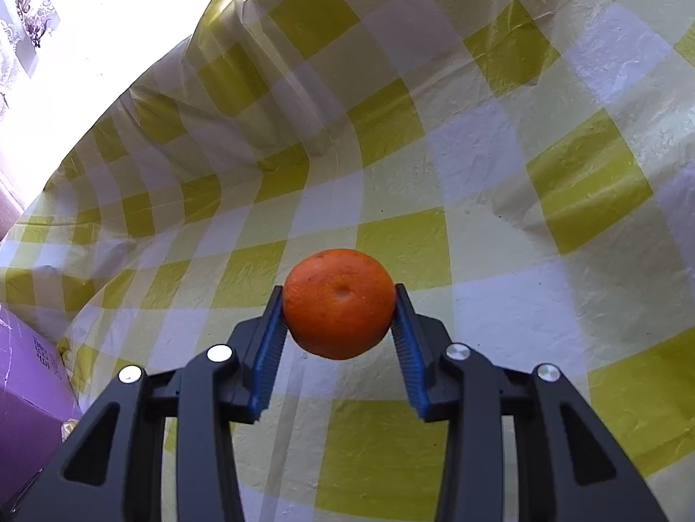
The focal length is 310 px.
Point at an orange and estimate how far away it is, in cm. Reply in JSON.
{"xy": [337, 294], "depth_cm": 10.1}
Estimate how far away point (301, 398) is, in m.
0.135
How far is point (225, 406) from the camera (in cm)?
6.2
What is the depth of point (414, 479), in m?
0.088
